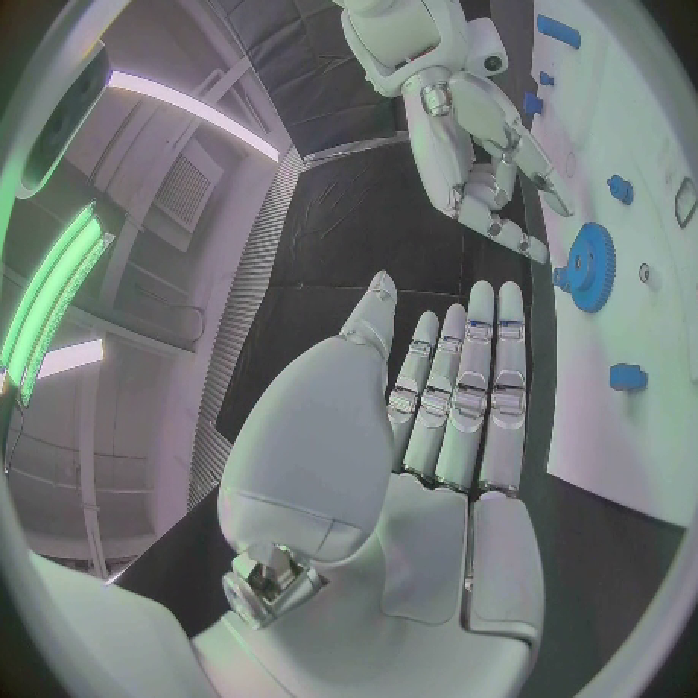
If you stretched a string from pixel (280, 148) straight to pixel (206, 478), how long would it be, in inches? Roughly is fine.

93 inches.

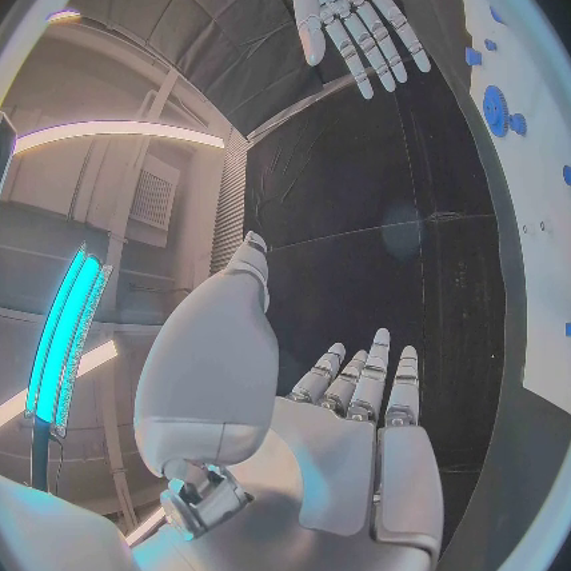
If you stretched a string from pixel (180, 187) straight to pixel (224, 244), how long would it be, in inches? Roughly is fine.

39 inches.

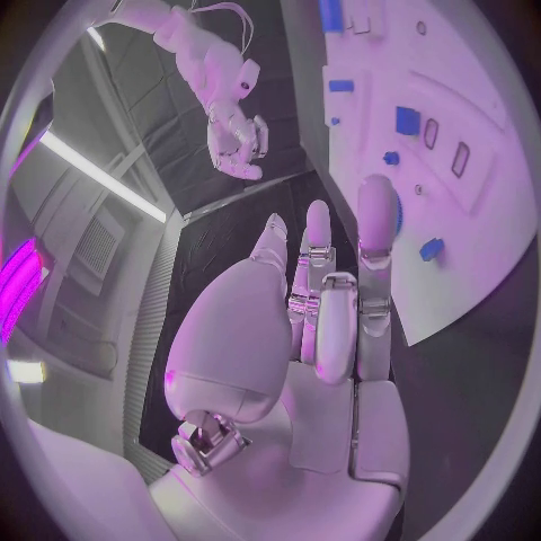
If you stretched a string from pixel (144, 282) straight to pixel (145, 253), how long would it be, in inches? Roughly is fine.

14 inches.

